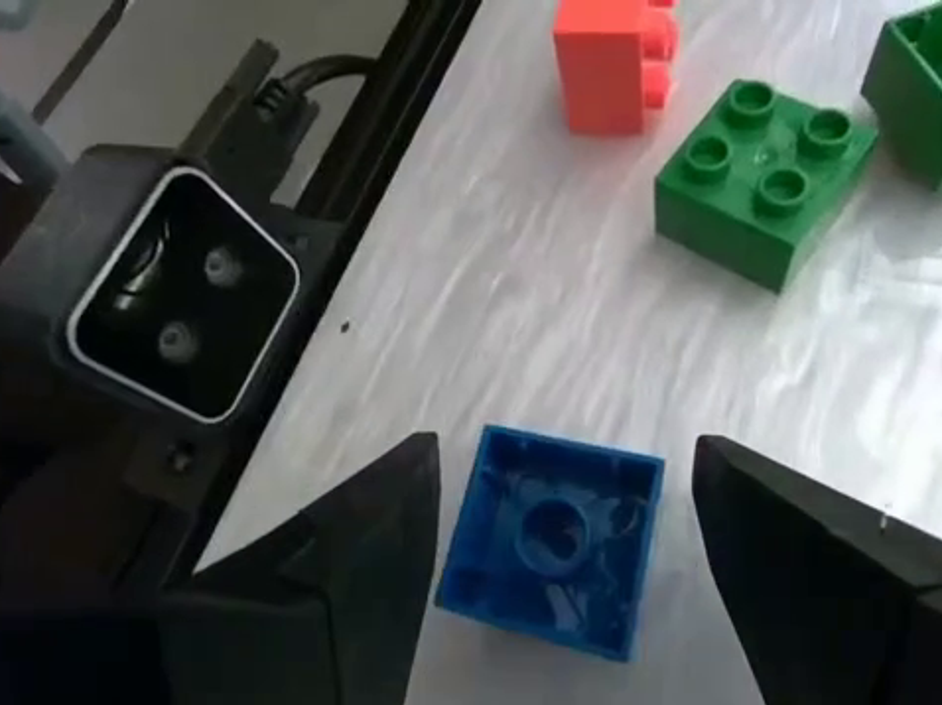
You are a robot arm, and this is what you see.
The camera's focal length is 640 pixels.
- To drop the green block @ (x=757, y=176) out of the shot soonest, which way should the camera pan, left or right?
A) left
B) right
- A) left
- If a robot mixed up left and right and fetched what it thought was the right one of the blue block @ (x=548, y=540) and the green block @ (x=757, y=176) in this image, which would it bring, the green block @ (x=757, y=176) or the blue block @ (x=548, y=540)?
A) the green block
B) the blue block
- B) the blue block
